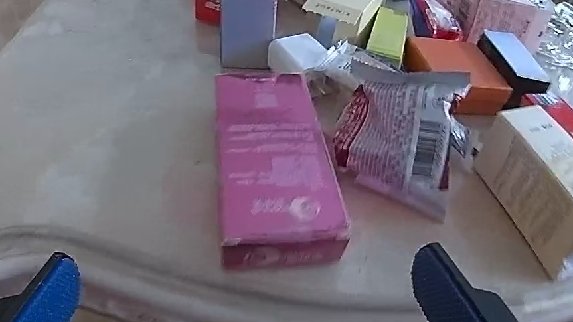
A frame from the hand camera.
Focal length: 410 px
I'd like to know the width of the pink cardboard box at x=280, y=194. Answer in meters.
My estimate is 0.06 meters.

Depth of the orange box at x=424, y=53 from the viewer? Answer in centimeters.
About 29 centimeters from the camera.

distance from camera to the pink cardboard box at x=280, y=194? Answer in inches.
That's 7 inches.

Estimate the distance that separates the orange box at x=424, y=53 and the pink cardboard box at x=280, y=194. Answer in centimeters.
About 18 centimeters apart.

